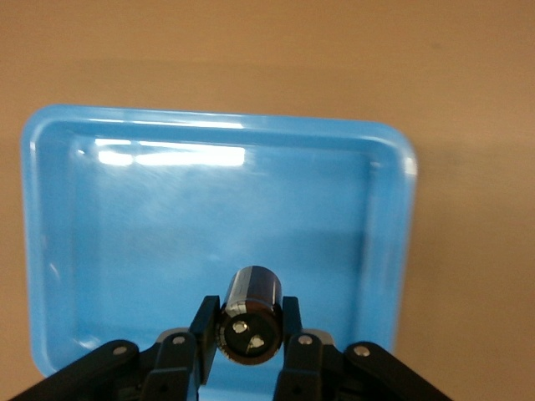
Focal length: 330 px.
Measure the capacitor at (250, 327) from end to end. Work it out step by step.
Physical span ≈ 4.7 cm
Opposite edges: (250, 266), (250, 364)
Span in the image = 364 − 266 = 98 px
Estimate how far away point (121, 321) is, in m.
0.32
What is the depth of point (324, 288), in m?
0.31
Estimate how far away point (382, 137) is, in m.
0.25
